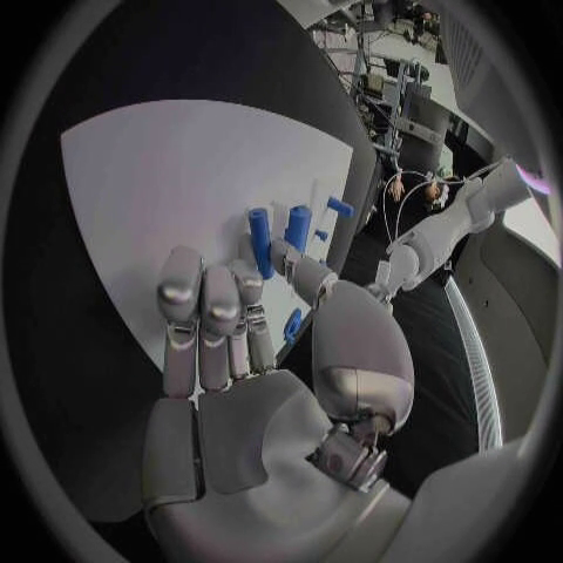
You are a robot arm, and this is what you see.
The estimated depth of the point at (270, 302) from the camera is 24 centimetres.
Comparing the point at (355, 141) with the point at (351, 188), the nearer to the camera is the point at (355, 141).
The camera depth at the small blue peg at (258, 243) is 14 centimetres.
The depth of the point at (199, 137) is 8 centimetres.
The z-distance from the camera to the point at (258, 122) is 10 centimetres.
The estimated depth of the point at (408, 280) from the camera is 34 centimetres.
The camera sees the point at (305, 233) at a depth of 17 centimetres.
